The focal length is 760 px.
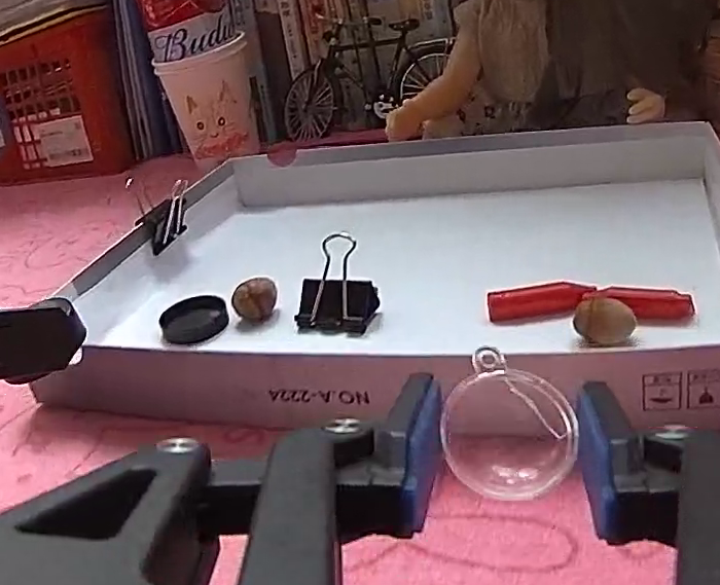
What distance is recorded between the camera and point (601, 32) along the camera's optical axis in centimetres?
41.5

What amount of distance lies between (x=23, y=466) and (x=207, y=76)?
0.362 m

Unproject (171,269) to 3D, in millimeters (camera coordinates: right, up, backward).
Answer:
(-107, 11, -424)

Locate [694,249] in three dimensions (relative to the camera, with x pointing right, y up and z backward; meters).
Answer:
(0.154, 0.018, -0.332)

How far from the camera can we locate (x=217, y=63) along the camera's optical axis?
0.562 m

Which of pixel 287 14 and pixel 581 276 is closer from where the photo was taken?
pixel 581 276

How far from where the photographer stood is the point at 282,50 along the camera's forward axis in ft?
2.076

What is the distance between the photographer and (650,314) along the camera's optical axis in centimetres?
28.8

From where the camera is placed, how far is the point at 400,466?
0.101 m

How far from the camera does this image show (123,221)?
0.539 meters

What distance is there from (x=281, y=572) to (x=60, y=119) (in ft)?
2.276

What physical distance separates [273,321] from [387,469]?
259 millimetres

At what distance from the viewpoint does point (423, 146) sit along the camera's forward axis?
44.9cm

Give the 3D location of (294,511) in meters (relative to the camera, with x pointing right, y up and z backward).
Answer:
(-0.008, -0.024, -0.081)

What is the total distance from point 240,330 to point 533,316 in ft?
0.435

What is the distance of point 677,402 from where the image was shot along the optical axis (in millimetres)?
223

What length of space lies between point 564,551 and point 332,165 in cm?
31.9

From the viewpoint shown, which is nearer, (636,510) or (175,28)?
(636,510)

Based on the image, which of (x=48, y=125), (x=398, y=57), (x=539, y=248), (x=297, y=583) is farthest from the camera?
(x=48, y=125)

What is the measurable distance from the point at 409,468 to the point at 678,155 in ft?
1.172

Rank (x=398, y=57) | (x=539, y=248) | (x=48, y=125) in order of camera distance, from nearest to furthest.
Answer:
(x=539, y=248) < (x=398, y=57) < (x=48, y=125)

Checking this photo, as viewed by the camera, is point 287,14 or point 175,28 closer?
point 175,28

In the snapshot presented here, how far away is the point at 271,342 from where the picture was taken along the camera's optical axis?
0.338 metres
